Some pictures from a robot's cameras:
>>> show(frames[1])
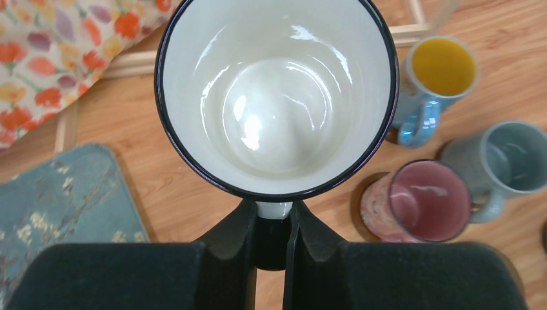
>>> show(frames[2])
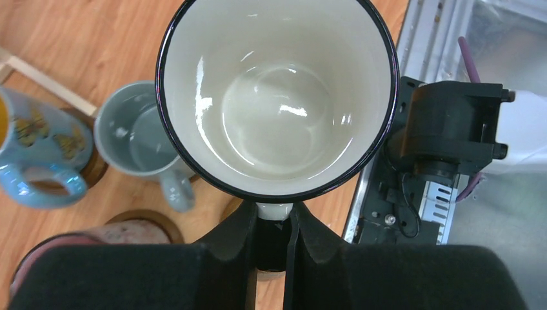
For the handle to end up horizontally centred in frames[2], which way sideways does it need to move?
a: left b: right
b
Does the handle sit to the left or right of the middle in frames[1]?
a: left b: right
b
